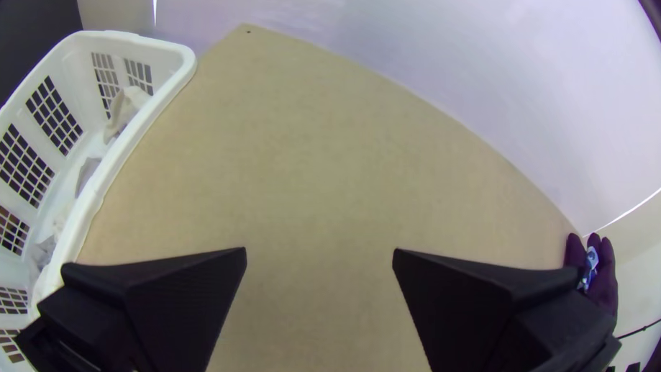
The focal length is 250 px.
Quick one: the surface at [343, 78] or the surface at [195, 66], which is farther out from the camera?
the surface at [343, 78]

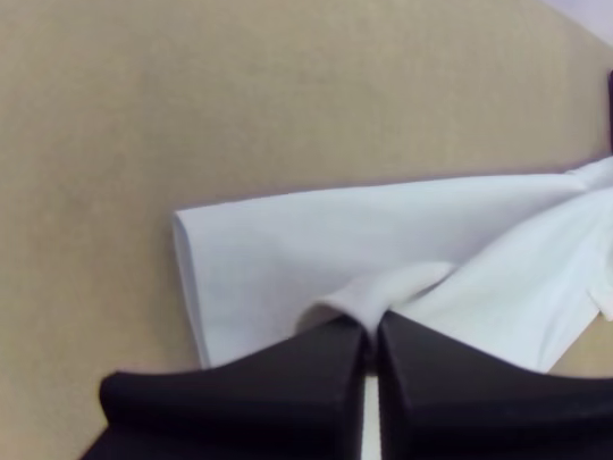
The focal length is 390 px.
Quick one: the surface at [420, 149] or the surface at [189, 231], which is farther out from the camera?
the surface at [420, 149]

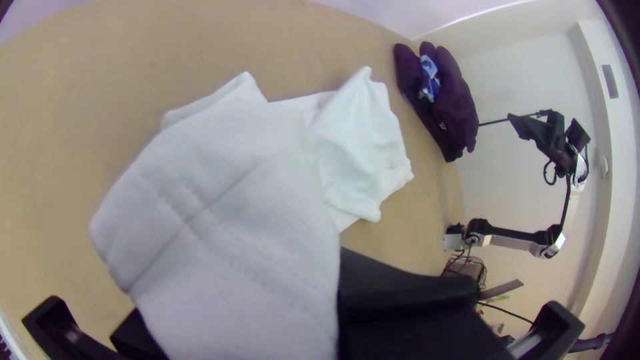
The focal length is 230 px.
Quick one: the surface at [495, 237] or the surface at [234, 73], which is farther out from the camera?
the surface at [495, 237]

